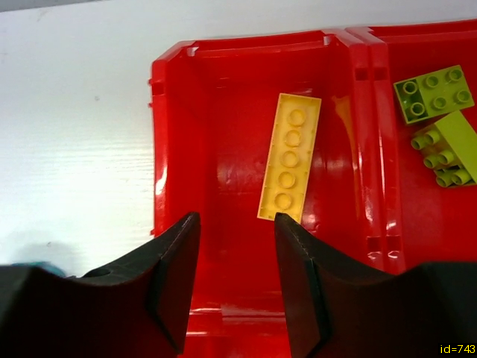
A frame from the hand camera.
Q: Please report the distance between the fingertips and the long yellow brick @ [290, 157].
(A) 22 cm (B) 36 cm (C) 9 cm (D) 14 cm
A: (C)
